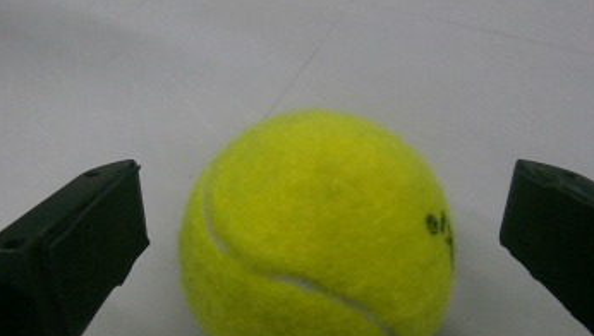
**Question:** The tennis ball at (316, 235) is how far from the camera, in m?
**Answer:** 0.065 metres

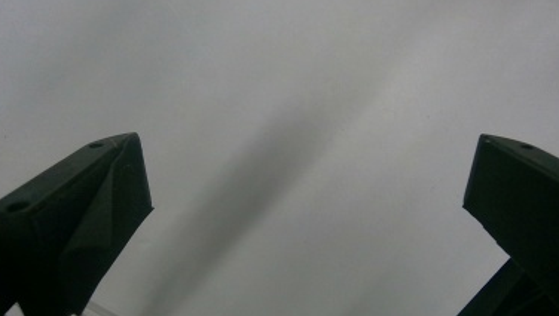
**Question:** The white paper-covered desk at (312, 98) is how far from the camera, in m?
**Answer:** 0.154 metres

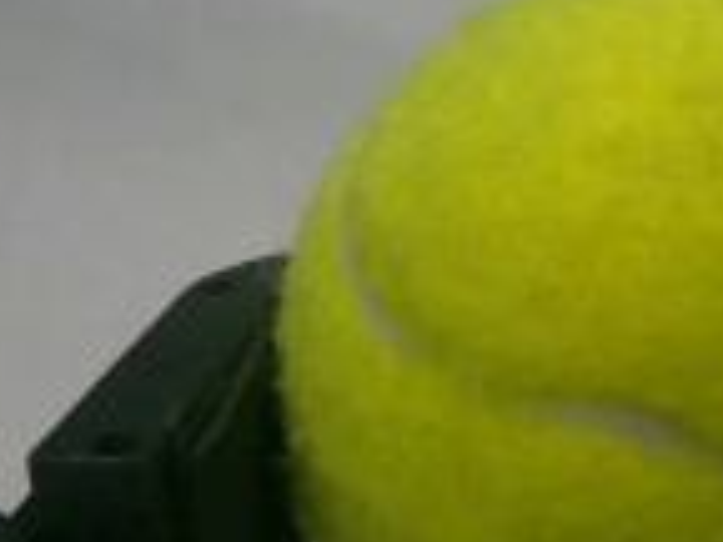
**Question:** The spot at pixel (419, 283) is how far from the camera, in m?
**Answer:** 0.058 metres

